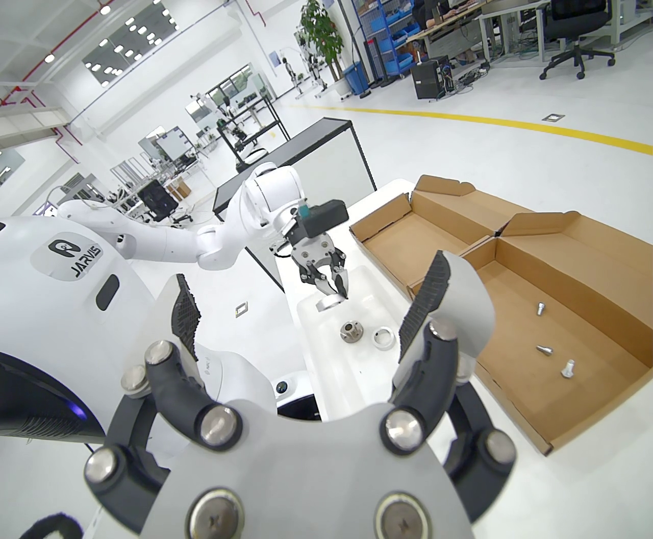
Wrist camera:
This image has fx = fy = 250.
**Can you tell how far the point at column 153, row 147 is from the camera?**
Roughly 515.5 centimeters

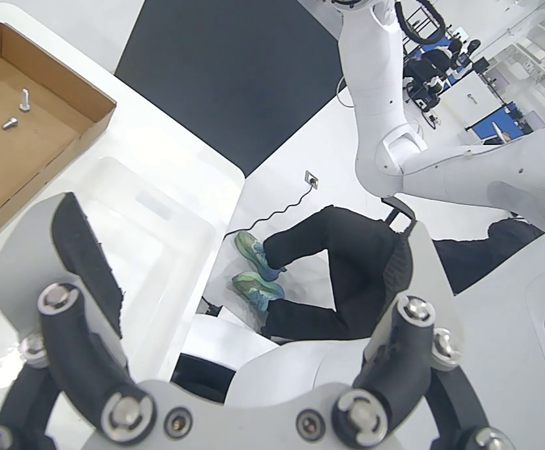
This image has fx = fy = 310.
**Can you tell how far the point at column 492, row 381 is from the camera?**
Roughly 25.0 centimeters

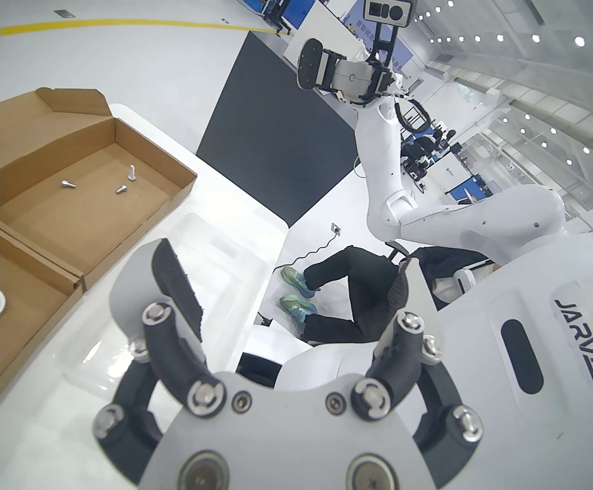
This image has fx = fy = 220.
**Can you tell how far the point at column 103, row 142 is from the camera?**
Roughly 47.1 centimeters

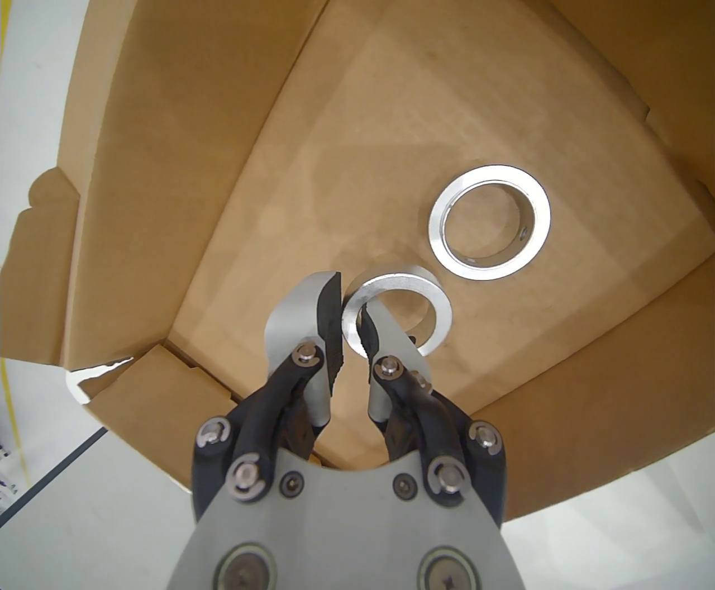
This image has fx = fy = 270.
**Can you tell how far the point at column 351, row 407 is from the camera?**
Roughly 19.3 centimeters

